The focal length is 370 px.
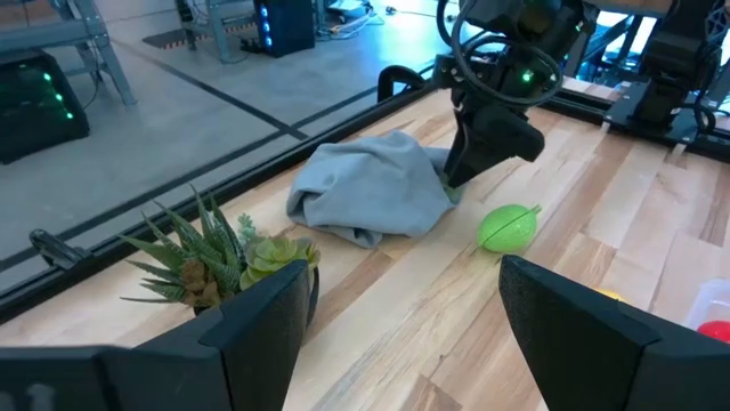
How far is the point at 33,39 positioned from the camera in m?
2.154

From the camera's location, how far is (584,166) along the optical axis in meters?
0.544

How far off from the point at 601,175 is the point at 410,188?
0.997 feet

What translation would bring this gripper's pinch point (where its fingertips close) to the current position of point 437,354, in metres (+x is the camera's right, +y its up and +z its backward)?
(0.050, -0.107, -0.212)

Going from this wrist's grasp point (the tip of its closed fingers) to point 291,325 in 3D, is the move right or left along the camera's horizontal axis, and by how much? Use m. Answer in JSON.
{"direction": "left", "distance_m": 0.029}

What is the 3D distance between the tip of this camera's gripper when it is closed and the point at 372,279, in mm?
280

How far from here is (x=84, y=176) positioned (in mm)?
2018

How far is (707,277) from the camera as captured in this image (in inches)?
15.14

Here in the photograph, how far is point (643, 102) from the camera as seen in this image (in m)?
0.592

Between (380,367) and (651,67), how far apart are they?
1.926 ft

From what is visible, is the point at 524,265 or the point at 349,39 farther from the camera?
the point at 349,39

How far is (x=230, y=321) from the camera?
68 millimetres

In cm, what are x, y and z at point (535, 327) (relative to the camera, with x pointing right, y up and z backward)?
(3.9, -2.7, -8.6)

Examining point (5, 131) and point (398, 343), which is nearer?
point (398, 343)

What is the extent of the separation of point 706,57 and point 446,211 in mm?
410

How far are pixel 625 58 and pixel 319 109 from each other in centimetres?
218.5

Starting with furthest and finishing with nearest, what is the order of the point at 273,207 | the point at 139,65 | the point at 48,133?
the point at 139,65 → the point at 48,133 → the point at 273,207

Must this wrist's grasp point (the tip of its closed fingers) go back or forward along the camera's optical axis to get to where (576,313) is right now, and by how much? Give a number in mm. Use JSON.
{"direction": "back", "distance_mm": 39}

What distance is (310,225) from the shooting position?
41.5 cm

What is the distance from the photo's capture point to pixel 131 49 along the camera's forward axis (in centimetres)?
356.1

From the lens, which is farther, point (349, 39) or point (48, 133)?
point (349, 39)

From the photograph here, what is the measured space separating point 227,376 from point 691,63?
0.675 m

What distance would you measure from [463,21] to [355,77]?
2881 mm

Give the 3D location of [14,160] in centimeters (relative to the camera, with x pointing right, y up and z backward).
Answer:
(-206.6, 28.5, -213.3)

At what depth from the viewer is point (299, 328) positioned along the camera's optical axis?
9.5 cm

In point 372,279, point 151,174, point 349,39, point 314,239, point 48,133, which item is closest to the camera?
point 372,279

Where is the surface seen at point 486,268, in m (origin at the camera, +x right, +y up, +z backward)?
(0.126, -0.064, -0.395)
